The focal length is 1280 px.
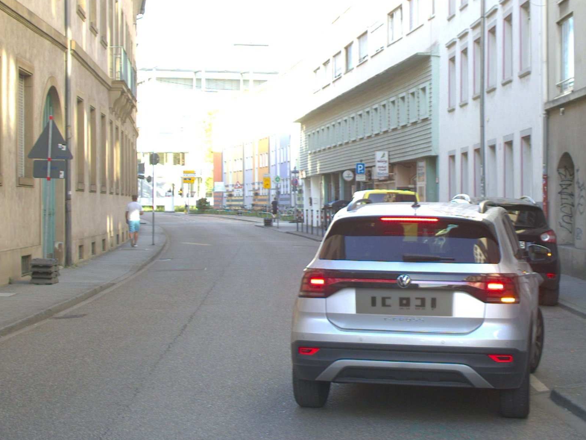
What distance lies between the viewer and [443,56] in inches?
1697

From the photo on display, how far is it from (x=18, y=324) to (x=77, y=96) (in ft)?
45.0

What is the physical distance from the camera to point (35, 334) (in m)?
14.6

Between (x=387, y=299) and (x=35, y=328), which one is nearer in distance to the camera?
(x=387, y=299)

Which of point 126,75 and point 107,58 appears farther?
point 126,75

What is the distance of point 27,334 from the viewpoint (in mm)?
14560

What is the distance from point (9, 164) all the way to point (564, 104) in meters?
11.8

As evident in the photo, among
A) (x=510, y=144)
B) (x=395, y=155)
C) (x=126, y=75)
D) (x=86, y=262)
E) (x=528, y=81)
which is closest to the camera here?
(x=86, y=262)

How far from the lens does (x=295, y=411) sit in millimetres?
9259

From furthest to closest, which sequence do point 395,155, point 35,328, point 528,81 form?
point 395,155
point 528,81
point 35,328

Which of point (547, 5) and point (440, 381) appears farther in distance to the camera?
point (547, 5)

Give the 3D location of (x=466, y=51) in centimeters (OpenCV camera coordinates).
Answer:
(544, -523, 4007)

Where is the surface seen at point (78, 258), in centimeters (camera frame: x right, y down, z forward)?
(-484, 87, 2874)

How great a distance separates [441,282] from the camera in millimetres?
8737

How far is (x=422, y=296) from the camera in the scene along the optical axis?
29.0ft

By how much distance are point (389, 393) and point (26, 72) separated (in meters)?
15.7

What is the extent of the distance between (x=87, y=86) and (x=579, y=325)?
663 inches

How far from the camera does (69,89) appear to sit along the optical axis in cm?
2801

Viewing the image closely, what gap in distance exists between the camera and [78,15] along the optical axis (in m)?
28.9

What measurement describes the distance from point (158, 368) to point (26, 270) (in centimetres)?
1274

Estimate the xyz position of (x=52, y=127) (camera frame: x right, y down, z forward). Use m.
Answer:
(-4.41, -1.68, 23.43)

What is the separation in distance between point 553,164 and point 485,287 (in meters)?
20.0

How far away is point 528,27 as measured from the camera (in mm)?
30884
